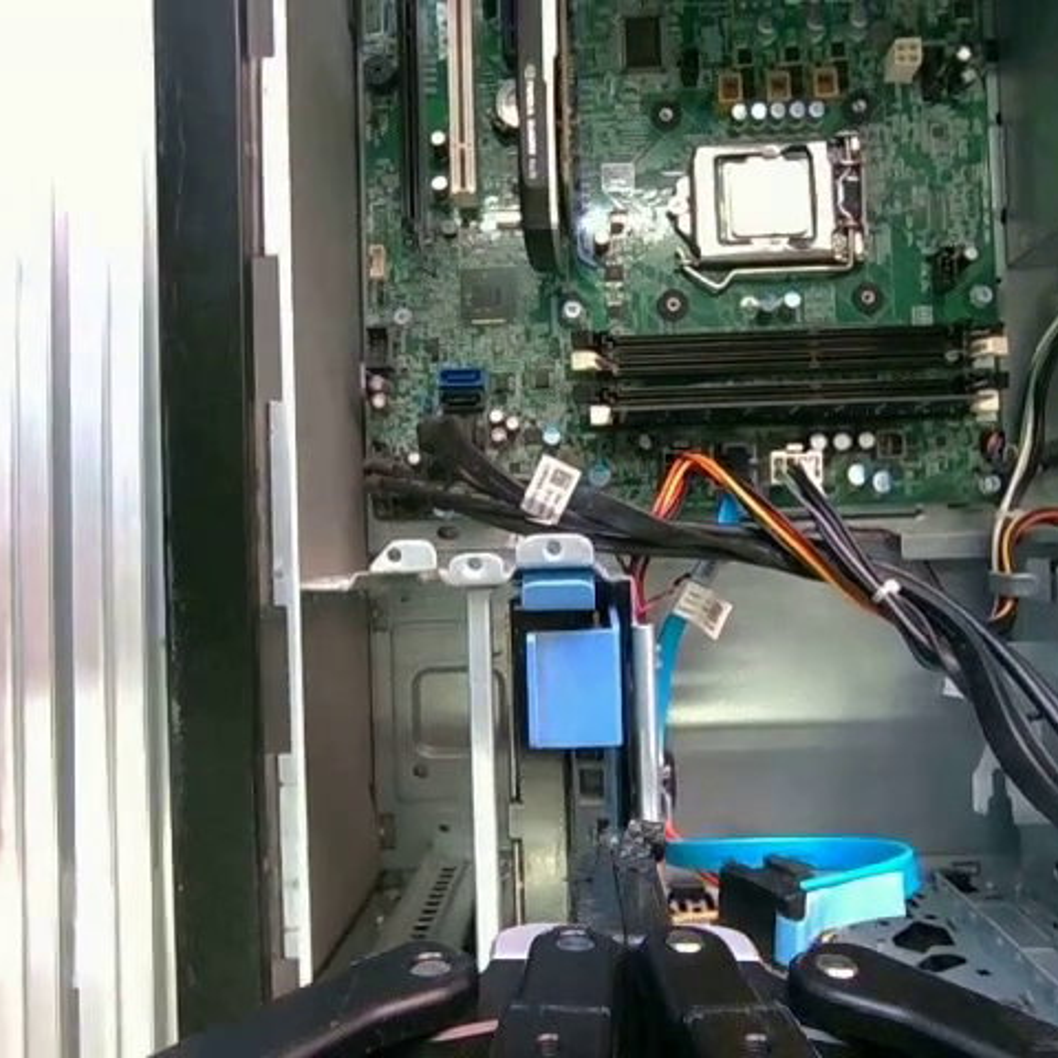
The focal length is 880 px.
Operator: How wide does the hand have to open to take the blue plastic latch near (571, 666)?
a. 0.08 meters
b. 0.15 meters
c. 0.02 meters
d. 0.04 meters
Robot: c. 0.02 meters
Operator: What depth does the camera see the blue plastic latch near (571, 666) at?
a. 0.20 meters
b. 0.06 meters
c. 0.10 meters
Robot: a. 0.20 meters
